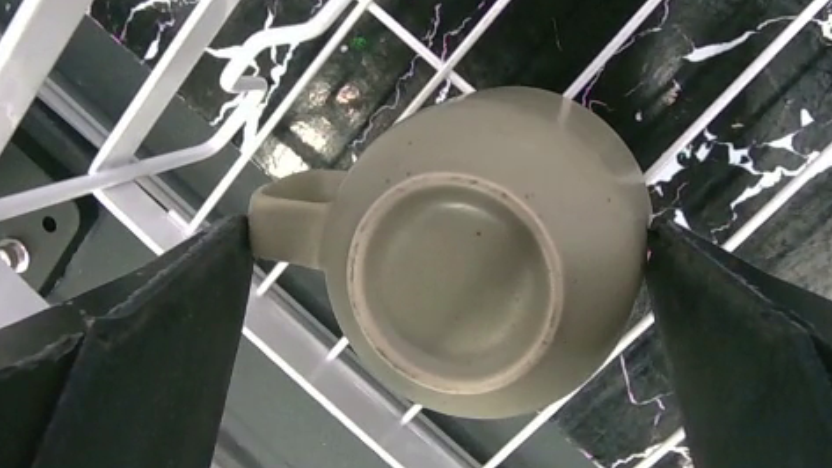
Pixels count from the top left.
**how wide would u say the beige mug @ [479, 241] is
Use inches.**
3in

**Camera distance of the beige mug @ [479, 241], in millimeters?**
120mm

